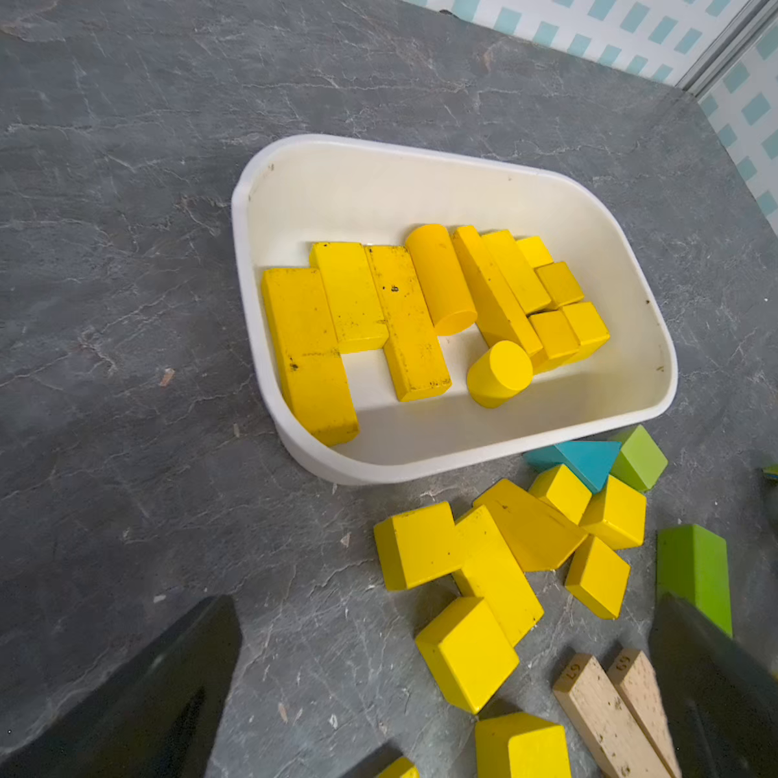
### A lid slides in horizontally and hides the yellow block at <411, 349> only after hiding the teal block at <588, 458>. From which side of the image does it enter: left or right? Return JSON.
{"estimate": "right"}

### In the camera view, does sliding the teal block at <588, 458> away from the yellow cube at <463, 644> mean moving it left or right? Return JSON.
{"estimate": "right"}

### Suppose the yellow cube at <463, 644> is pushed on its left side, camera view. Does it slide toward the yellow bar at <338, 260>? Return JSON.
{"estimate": "no"}

